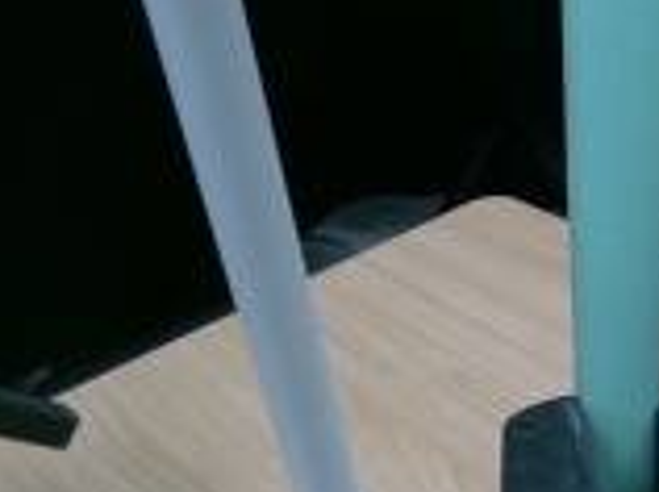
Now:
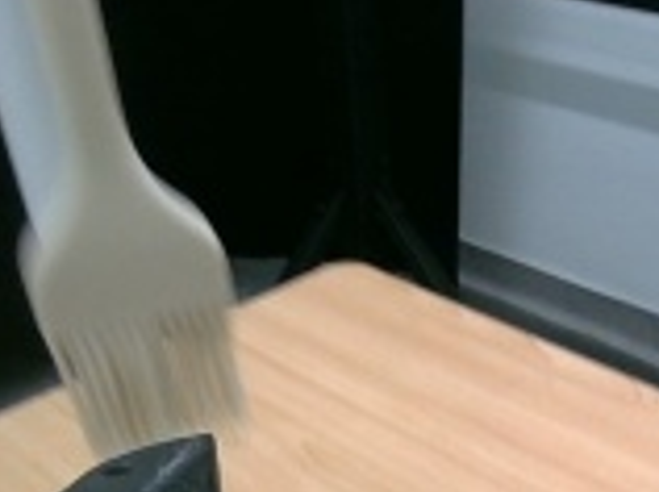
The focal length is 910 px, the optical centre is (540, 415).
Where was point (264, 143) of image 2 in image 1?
[425, 83]
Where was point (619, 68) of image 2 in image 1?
out of view
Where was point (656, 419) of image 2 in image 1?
out of view
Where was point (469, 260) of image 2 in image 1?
hidden
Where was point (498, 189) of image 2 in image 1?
hidden
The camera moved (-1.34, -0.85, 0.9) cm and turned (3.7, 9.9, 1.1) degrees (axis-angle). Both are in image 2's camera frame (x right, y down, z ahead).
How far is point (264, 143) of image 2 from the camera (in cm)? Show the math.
Same point in image 1: (425, 83)
Lens distortion: small
With the camera's turn undone = (425, 83) rotated by (-3.7, -9.9, -1.1) degrees = (258, 141)
Shift in x = 258 - 264 = -6 px, too small to triangulate
Depth ≈ 179.9 cm
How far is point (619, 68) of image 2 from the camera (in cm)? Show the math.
Same point in image 1: out of view, so can't triangulate
Depth ≈ 156.3 cm
